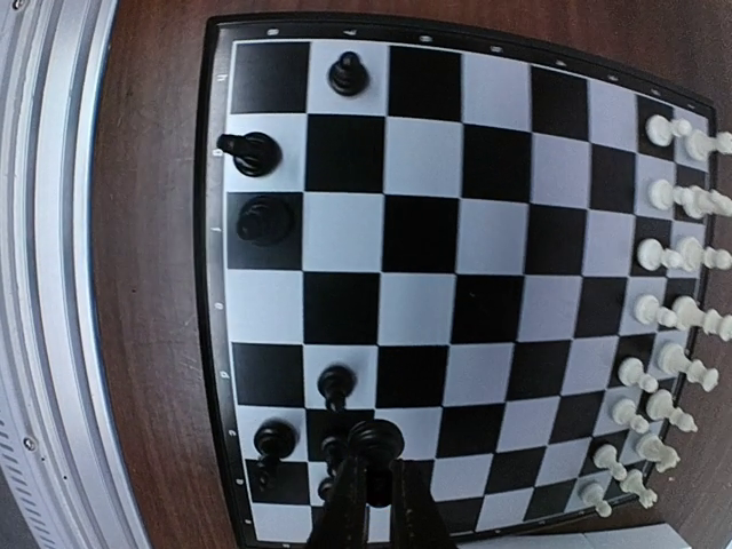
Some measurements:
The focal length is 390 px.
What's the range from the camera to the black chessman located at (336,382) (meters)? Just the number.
0.158
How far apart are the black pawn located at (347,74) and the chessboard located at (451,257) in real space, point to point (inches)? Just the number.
3.3
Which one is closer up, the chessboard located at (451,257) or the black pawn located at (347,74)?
black pawn
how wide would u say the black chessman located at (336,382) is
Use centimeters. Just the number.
1.5
